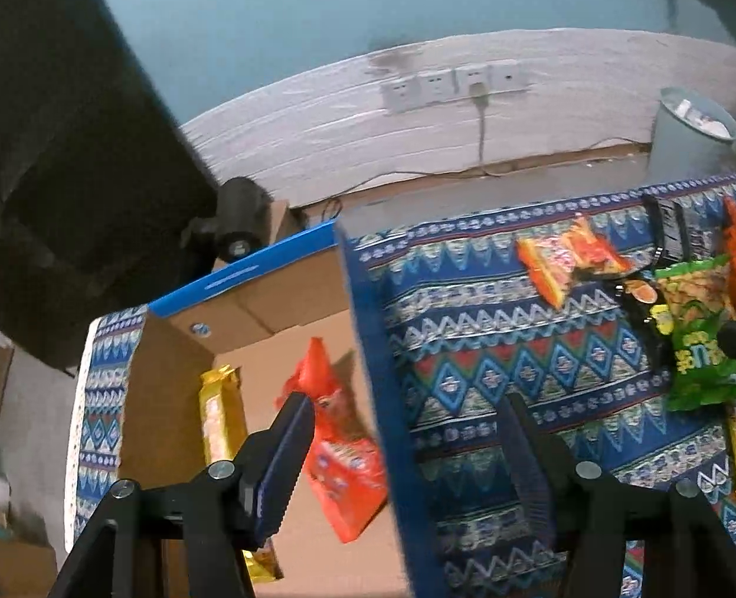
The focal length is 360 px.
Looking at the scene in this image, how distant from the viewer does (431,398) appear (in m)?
0.28

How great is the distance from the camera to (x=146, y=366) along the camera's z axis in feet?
0.98

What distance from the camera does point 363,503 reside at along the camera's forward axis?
23.5 cm

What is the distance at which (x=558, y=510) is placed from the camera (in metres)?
0.06

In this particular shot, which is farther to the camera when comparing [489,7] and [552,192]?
[552,192]

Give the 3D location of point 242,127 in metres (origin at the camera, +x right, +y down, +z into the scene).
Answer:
(-0.318, -0.419, 0.788)

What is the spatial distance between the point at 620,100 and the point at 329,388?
1.01 metres

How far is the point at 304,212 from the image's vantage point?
103.3 centimetres

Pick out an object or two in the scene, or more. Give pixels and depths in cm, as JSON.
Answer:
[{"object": "patterned blue cloth", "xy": [464, 332], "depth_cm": 30.8}, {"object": "gold bar", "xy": [219, 426], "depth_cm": 31.2}, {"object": "red snack pack", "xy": [341, 460], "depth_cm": 23.0}, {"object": "cardboard box", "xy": [300, 332], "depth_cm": 37.8}]

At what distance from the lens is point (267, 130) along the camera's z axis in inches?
31.65

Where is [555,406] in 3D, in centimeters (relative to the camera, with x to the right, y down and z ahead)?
(15.3, 8.9, 26.2)

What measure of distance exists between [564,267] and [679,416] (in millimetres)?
179

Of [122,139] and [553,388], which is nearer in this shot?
[553,388]

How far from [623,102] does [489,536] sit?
1.05 m

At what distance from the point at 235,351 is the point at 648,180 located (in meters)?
1.09

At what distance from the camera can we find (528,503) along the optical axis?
0.235ft

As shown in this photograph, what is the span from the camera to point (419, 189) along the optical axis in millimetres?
968

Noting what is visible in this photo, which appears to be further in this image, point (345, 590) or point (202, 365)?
point (202, 365)
